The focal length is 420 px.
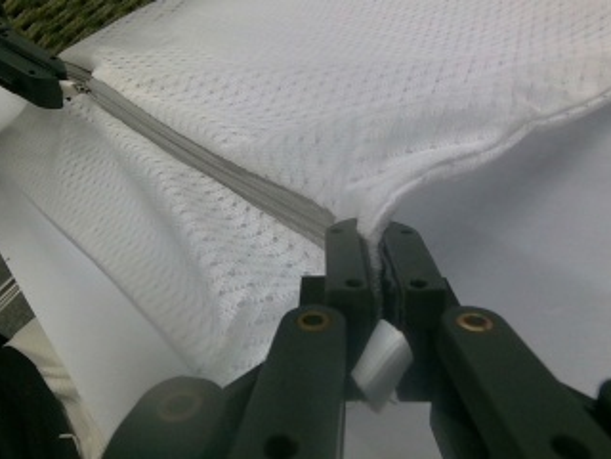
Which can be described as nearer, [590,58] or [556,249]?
[556,249]

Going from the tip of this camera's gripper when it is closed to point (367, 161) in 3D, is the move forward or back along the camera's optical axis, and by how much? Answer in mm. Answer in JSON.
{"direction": "forward", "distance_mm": 41}

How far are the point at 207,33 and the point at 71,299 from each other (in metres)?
0.218

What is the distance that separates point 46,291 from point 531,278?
241mm

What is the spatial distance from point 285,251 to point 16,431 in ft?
0.810

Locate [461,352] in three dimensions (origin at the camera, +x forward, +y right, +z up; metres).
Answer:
(0.061, 0.024, -0.019)

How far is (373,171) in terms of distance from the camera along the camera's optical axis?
0.144m

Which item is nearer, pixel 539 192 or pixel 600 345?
pixel 600 345

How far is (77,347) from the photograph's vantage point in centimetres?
20.6

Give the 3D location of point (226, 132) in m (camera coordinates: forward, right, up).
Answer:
(0.190, -0.035, 0.044)

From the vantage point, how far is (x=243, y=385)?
2.51 inches

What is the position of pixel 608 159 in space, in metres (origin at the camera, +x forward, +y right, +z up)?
(0.155, 0.119, 0.027)

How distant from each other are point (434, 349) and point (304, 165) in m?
0.101

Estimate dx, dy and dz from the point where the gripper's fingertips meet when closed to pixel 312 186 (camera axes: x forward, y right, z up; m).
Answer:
(0.041, -0.013, 0.022)

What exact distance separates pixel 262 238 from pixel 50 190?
187 mm

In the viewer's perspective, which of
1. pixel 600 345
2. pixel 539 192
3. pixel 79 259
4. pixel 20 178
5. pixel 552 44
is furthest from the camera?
pixel 20 178

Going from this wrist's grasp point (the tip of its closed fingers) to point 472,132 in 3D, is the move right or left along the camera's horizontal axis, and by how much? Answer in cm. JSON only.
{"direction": "right", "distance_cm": 4.8}

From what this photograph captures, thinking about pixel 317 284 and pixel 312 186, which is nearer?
pixel 317 284

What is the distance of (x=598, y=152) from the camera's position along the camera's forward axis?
0.519 ft

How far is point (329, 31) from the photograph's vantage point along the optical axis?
27.1 centimetres

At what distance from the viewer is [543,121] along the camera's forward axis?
158mm

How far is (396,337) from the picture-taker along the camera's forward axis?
7.6 centimetres

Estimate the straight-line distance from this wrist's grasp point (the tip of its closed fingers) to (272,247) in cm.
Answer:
6.0

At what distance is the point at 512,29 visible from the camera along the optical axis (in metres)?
0.211

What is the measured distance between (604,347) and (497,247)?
0.154ft

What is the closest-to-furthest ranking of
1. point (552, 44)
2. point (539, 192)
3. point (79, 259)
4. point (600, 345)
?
point (600, 345) → point (539, 192) → point (552, 44) → point (79, 259)

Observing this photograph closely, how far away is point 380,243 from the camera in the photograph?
10.2cm
